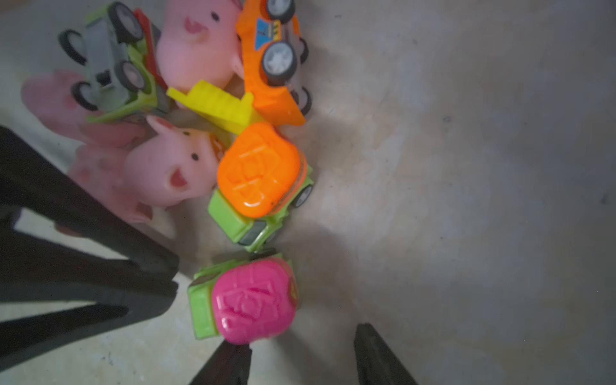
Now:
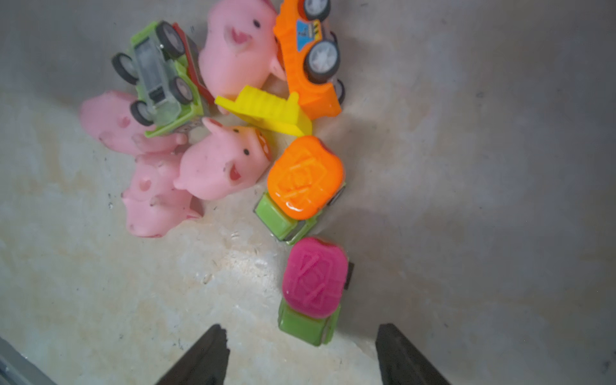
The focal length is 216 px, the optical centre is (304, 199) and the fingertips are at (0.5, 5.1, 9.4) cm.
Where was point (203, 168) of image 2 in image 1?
[146, 168]
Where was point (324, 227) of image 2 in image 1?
[278, 242]
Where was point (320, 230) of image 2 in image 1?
[274, 245]
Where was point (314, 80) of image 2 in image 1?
[270, 82]
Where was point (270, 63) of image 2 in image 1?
[232, 61]
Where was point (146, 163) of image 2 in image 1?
[88, 152]
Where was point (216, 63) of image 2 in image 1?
[171, 52]
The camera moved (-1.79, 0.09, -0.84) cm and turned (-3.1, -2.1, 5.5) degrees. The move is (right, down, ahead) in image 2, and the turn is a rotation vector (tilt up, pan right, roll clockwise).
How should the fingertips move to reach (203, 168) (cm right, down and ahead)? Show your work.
Same point in image 1: (146, 168)
Lens distortion: small
Corrected for the turn = (146, 168) rotated by (3.1, 2.1, -5.5) degrees = (154, 172)
Disparity in x = 154 - 203 = -49 px
Pixels from centre = 154 - 304 = -150 px
Depth = (focal length * move right - pixels from centre * move ahead) / disparity = (216 * (-1.79) - (-150) * (-0.84)) / (-49) = (-386.64 - 126) / (-49) = -512.64 / (-49) = 10.5 cm
Right of the camera = (x - centre x) * depth / focal length = (203 - 304) * 10.5 / 216 = -4.9 cm
Down from the camera = (y - centre y) * depth / focal length = (168 - 199) * 10.5 / 216 = -1.5 cm
Offset = (right, down, depth) - fingertips = (-4.9, -1.5, 10.5) - (0.5, 5.1, 9.4) = (-5.4, -6.6, 1.1) cm
If I closed now, would that point be between the fingertips? no
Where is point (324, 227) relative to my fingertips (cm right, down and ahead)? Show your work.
Same point in image 1: (278, 242)
Lens distortion: small
Corrected for the turn = (278, 242) rotated by (3.1, 2.1, -5.5) degrees = (290, 232)
Disparity in x = 290 - 324 = -34 px
Pixels from centre = 290 - 304 = -14 px
Depth = (focal length * move right - pixels from centre * move ahead) / disparity = (216 * (-1.79) - (-14) * (-0.84)) / (-34) = (-386.64 - 11.76) / (-34) = -398.4 / (-34) = 11.7 cm
Right of the camera = (x - centre x) * depth / focal length = (324 - 304) * 11.7 / 216 = 1.1 cm
Down from the camera = (y - centre y) * depth / focal length = (227 - 199) * 11.7 / 216 = 1.5 cm
Offset = (right, down, depth) - fingertips = (1.1, 1.5, 11.7) - (0.5, 5.1, 9.4) = (0.6, -3.6, 2.3) cm
If I closed now, would that point be between the fingertips? no
